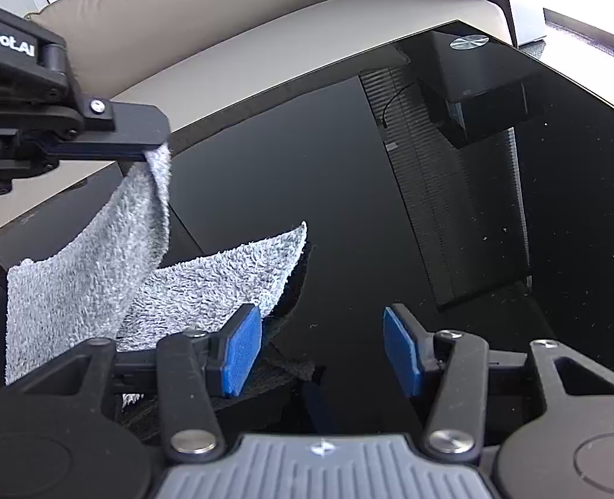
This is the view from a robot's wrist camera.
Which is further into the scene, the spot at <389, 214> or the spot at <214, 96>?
the spot at <214, 96>

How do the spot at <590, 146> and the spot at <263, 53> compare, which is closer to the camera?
the spot at <590, 146>

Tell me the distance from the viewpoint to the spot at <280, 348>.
about 19.3 cm

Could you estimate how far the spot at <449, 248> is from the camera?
about 19.5 cm

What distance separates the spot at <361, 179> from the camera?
about 26.1 cm

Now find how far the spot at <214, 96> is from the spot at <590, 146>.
about 58.5 cm

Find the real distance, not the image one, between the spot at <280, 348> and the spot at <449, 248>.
about 9.0 cm

